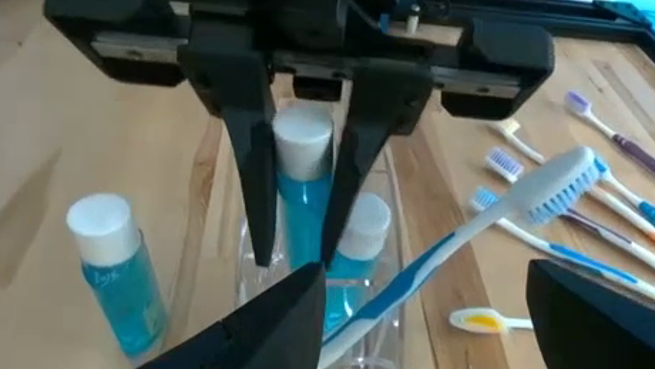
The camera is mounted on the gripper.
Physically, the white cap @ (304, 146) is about 2.8 centimeters in length.
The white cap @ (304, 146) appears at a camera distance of 16.4 centimeters.
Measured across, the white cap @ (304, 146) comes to 2.0 centimeters.
